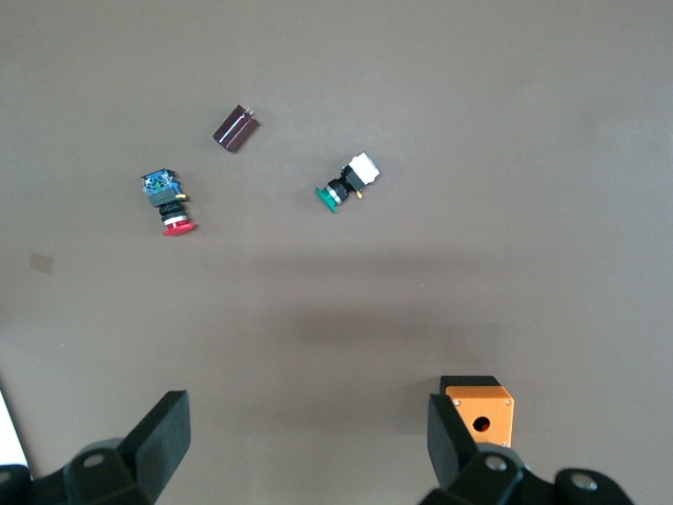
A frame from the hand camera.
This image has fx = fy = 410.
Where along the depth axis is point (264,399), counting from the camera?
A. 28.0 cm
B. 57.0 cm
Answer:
B
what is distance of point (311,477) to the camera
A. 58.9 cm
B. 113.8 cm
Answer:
A
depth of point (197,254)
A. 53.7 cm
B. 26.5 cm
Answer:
A
